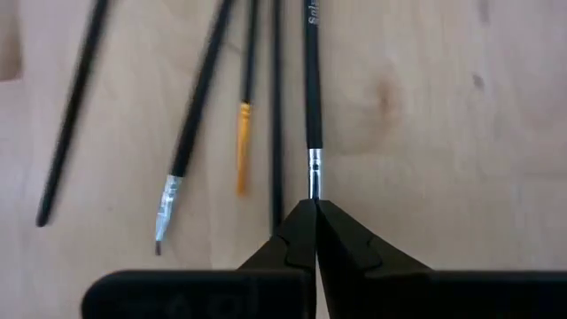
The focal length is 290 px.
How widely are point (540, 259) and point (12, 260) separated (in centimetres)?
27.1

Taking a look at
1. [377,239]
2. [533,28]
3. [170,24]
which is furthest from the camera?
[170,24]

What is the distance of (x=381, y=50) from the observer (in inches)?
4.76

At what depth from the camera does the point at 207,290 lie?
0.035 m

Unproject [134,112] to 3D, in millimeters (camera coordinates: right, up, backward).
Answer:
(-80, 26, -150)

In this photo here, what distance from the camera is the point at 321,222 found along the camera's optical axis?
0.287ft

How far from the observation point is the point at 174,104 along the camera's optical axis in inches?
5.70

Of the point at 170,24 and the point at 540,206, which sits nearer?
the point at 540,206

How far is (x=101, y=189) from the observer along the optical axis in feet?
0.513

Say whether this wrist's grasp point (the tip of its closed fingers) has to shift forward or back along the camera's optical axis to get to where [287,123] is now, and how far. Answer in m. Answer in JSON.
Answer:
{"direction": "forward", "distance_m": 0.022}

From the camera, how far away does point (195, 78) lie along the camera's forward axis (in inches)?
5.56

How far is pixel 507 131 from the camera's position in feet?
0.363

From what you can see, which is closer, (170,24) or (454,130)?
(454,130)

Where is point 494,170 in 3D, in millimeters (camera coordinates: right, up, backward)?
(82, -3, -112)

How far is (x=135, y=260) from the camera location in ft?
0.498

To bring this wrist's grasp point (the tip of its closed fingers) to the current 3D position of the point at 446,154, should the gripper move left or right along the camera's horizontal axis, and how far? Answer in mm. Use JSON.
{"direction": "right", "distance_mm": 54}

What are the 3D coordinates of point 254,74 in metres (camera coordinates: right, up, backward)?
(-0.015, 0.041, -0.134)

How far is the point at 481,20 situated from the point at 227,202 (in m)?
0.132

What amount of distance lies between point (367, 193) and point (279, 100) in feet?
0.186

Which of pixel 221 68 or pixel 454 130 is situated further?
pixel 221 68

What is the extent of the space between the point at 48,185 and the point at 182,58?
0.109 m

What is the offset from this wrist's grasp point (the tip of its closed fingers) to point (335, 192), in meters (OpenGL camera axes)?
(0.011, 0.005, -0.018)

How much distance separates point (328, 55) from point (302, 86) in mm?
17

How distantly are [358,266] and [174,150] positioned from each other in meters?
0.114

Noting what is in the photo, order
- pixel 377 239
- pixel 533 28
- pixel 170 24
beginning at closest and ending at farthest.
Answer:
pixel 377 239
pixel 533 28
pixel 170 24

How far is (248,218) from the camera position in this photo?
137 mm

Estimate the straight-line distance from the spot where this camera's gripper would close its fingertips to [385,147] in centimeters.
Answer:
4.2
